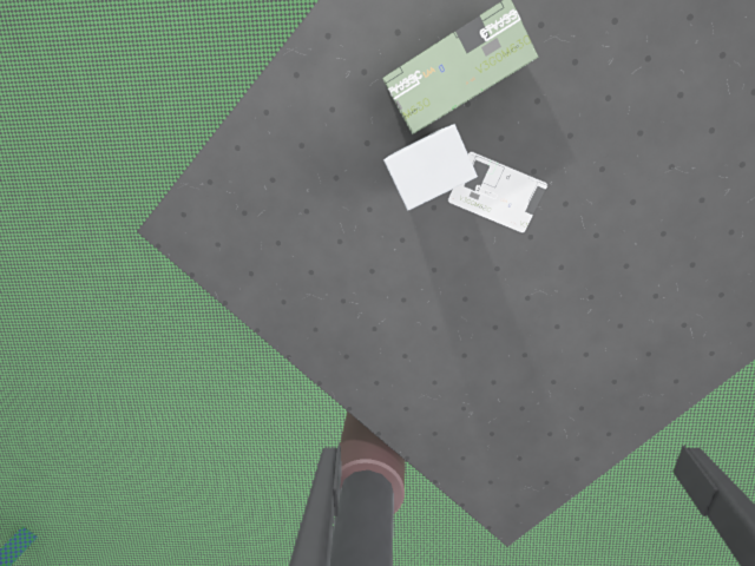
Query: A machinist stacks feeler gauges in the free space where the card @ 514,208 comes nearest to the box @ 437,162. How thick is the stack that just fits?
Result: 0.009 meters
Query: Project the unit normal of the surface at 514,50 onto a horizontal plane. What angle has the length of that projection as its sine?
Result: 0°
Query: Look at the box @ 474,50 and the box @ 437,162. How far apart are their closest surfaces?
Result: 0.008 meters
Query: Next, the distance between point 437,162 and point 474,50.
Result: 0.149 meters
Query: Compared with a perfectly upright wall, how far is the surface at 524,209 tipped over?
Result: 90°
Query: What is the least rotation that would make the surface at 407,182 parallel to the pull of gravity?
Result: 90°
